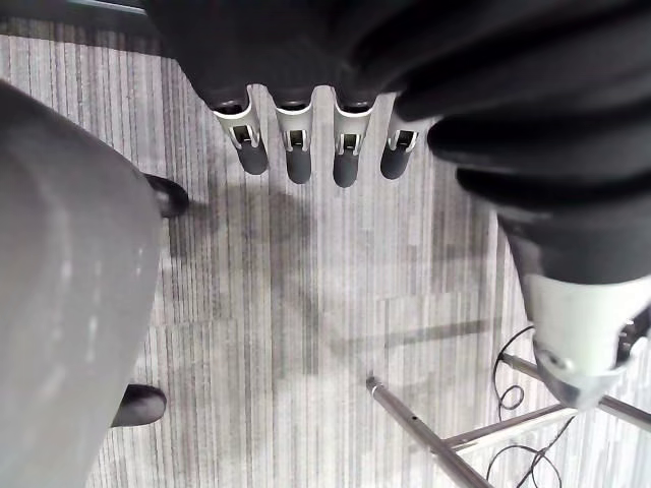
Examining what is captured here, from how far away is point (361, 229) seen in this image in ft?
2.092

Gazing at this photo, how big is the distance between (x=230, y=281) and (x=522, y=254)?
0.534m

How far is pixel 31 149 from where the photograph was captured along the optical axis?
12.5cm

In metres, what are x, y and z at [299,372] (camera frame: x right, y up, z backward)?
(-0.069, -0.238, -0.618)

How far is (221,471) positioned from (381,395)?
0.332 meters

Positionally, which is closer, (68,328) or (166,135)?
(68,328)

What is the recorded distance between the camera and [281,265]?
590 mm

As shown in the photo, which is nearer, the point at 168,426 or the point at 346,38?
the point at 346,38

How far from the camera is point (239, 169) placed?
1.807 ft

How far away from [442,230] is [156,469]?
0.722m

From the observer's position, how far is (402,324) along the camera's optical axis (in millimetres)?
687

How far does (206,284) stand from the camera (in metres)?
0.548

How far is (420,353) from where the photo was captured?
71.0 centimetres

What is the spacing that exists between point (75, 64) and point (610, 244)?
65.7cm

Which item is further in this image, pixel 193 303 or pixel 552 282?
pixel 193 303

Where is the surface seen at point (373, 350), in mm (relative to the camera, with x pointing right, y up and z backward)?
(85, -209, -668)

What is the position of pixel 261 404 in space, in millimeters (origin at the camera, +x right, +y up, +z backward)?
(-139, -290, -597)

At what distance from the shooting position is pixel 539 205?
68 mm

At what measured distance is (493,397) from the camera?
0.797m

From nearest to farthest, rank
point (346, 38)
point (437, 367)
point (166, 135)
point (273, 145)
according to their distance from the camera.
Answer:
point (346, 38)
point (166, 135)
point (273, 145)
point (437, 367)

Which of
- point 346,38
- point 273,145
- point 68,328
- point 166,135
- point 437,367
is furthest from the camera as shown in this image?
point 437,367

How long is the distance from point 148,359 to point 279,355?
0.222 meters

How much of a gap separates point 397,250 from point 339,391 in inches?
12.69
